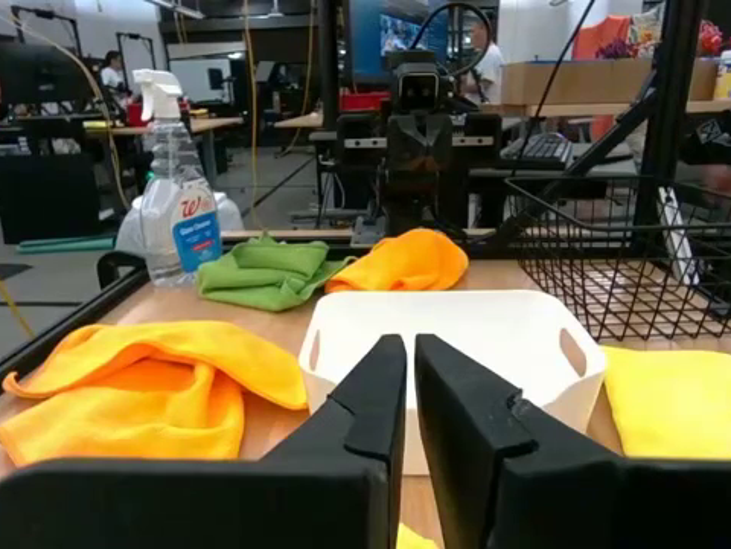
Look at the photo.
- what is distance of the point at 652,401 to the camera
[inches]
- About 14.2in
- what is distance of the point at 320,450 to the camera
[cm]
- About 6.0cm
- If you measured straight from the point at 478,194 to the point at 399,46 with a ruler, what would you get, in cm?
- About 53.1cm
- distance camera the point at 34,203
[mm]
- About 4418mm
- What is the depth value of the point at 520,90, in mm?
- About 2417mm
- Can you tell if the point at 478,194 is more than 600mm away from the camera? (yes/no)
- Yes
